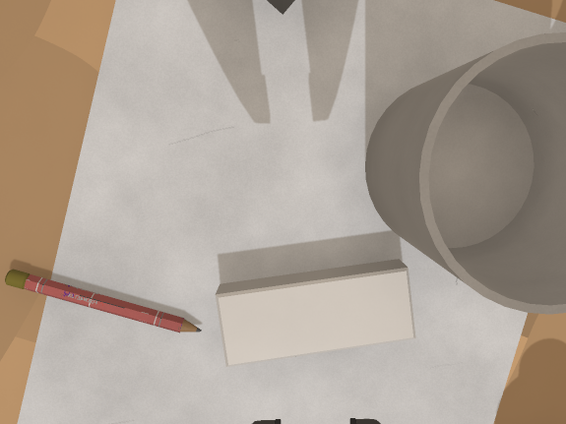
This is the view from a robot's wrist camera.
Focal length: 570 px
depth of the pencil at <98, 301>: 28.4 cm
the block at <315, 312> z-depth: 26.9 cm
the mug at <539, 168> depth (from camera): 27.5 cm
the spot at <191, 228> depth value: 28.8 cm
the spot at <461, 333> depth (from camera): 29.5 cm
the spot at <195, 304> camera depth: 29.2 cm
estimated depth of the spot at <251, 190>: 28.6 cm
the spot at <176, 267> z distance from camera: 29.0 cm
